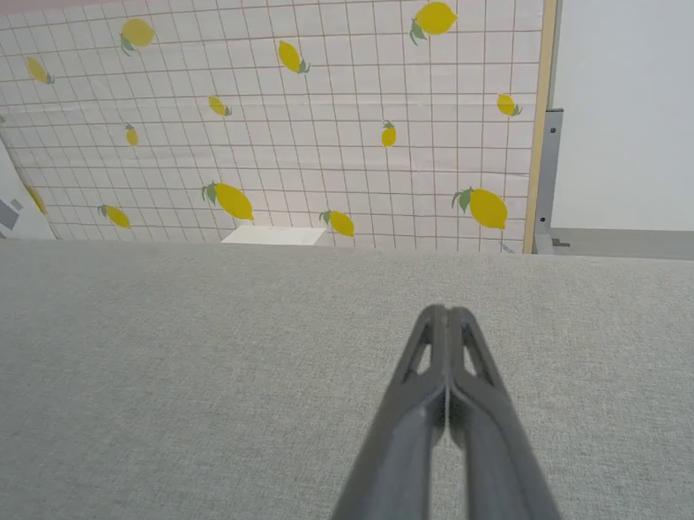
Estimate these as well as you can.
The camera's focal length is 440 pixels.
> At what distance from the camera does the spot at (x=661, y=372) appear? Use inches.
about 9.6in
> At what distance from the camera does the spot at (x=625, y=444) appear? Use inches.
about 8.2in
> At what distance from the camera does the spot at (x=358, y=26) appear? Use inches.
about 31.7in
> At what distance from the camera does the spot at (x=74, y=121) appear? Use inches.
about 43.7in
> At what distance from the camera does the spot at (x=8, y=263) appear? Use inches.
about 21.7in
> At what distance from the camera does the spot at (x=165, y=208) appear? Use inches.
about 45.7in
